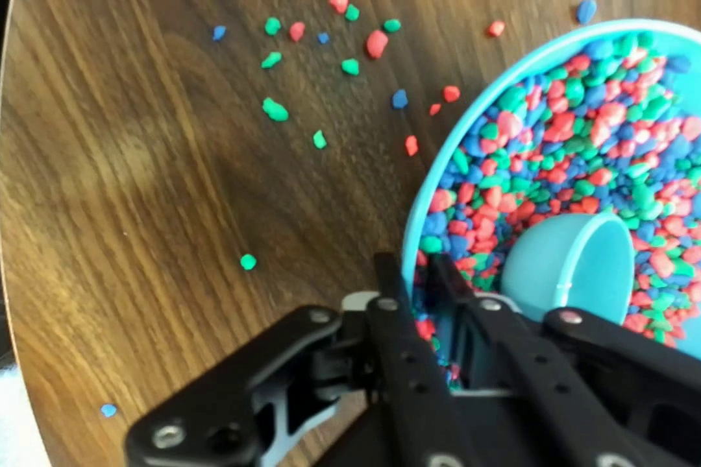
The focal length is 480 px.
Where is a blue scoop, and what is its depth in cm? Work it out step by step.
Pixel: (545, 259)
Edges: (505, 264), (632, 269)
Span in the image = √((632 - 505)² + (269 - 264)²) = 127 px
True span ≈ 5.3 cm
Depth = focal length · true span / span in the image = 480 · 5.3 / 127 = 20.0 cm
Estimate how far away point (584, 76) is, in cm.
19.5
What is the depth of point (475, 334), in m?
0.12
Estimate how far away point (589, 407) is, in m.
0.08
